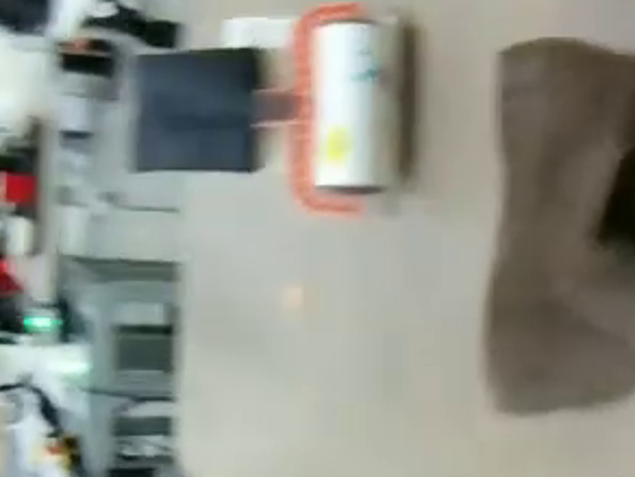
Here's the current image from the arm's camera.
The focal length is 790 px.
- depth from camera for the surface at (379, 127)
- 48.3 cm.
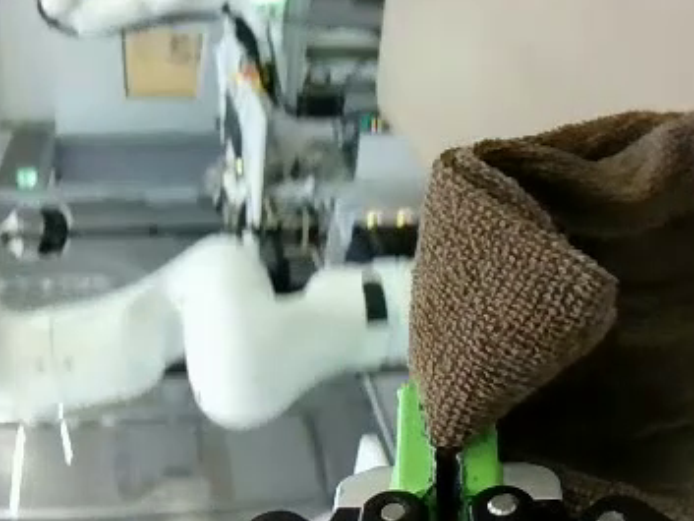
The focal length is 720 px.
- depth from camera for the surface at (274, 236)
- 253.7 cm.
